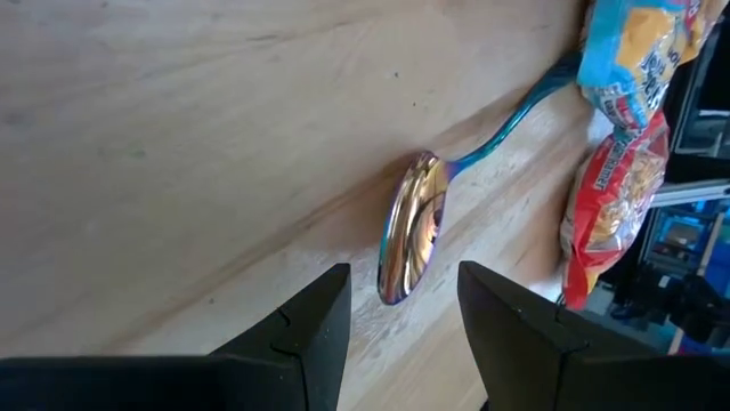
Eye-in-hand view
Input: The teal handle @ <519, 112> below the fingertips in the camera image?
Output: No.
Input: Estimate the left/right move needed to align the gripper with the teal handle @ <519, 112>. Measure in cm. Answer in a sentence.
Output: I need to move sideways to line up with the teal handle @ <519, 112>, and the move is 6.4 centimetres right.
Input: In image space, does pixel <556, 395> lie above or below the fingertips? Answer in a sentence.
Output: Pixel <556, 395> appears below the fingertips in the picture.
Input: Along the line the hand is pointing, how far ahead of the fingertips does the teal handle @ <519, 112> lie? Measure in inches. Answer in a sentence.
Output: The approach depth from the fingertips to the teal handle @ <519, 112> is about 3.5 inches.
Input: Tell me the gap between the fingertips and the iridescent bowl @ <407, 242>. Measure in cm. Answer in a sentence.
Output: The iridescent bowl @ <407, 242> lies roughly 1.5 centimetres from the fingertips.
